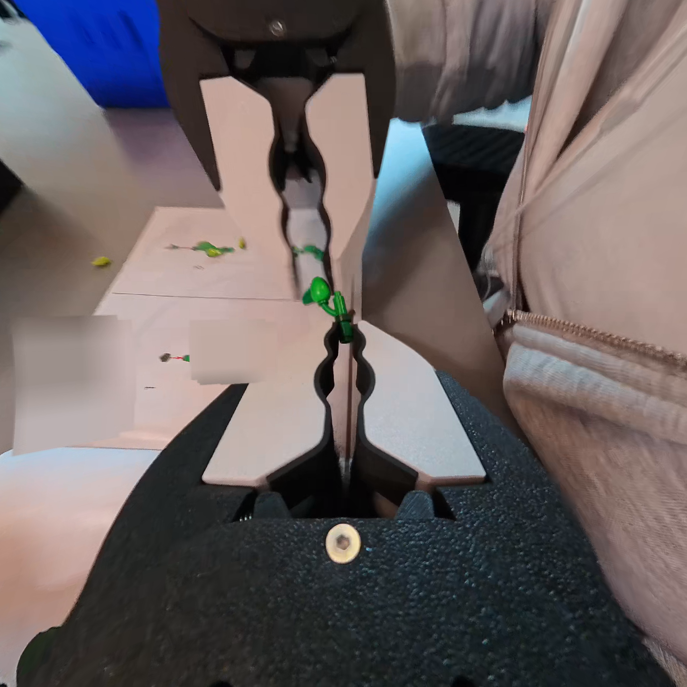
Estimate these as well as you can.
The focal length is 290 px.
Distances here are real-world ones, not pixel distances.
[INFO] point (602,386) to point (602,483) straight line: 4 cm
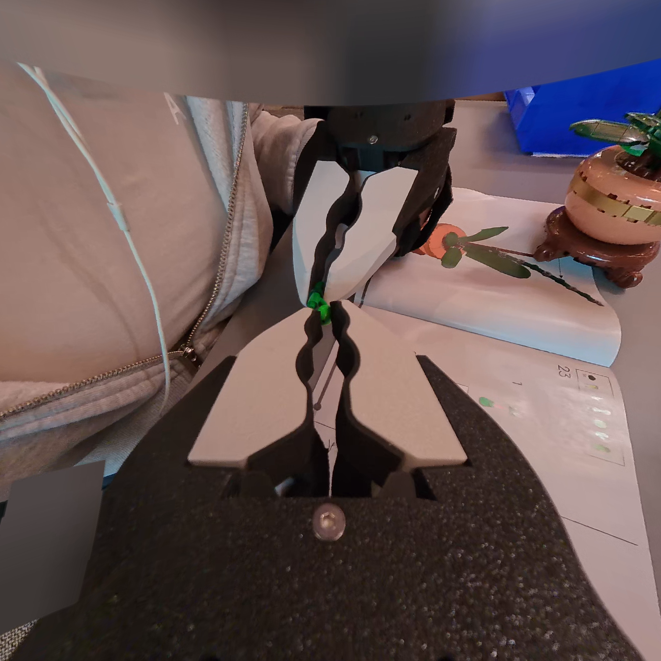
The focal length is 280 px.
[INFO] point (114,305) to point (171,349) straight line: 5 cm
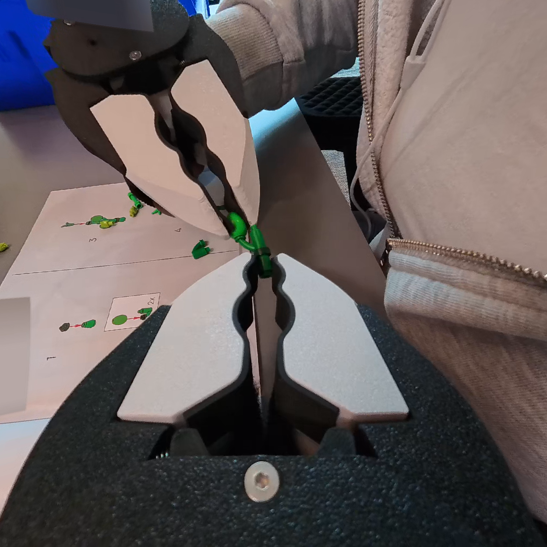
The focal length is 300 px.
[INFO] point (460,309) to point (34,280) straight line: 25 cm
